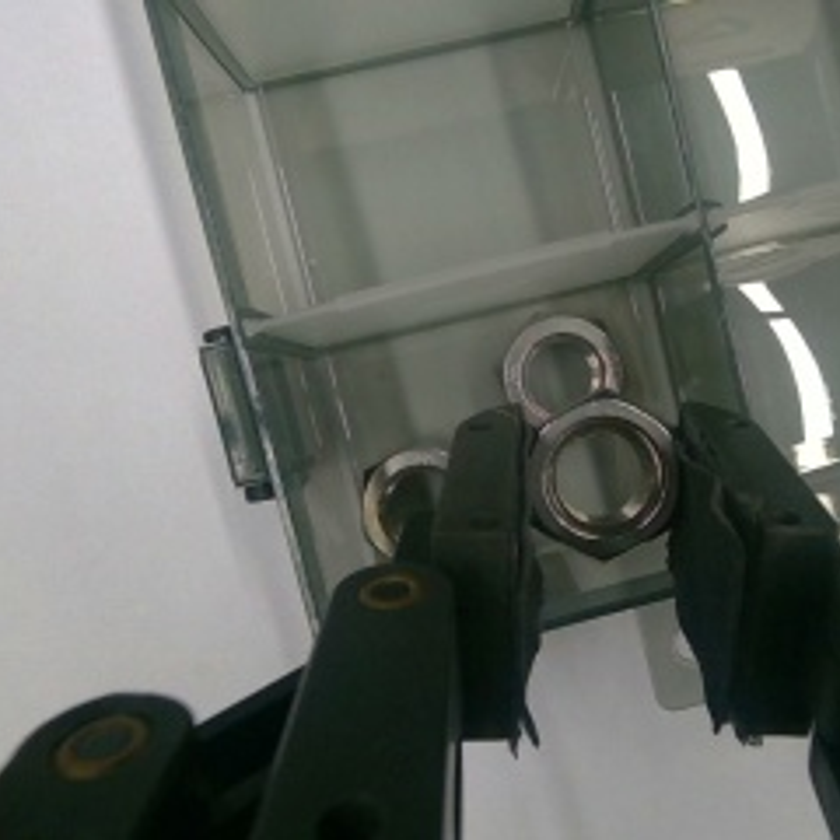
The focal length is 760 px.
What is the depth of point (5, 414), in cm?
13.7
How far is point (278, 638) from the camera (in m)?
0.143
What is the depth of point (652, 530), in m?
0.087
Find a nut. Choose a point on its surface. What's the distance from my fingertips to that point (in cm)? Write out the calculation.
Where the fingertips would meet: pixel (597, 464), depth ≈ 11.2 cm
Nut: pixel (607, 533), depth ≈ 8.8 cm
Ahead = object depth - fingertip depth = 8.8 - 11.2 = -2.4 cm
Right of the fingertips ≈ -0.1 cm
Down from the fingertips ≈ 0.7 cm
Straight-line distance = √(ahead² + right² + down²) = √((-2.4)² + (-0.1)² + 0.7²) = 2.5 cm
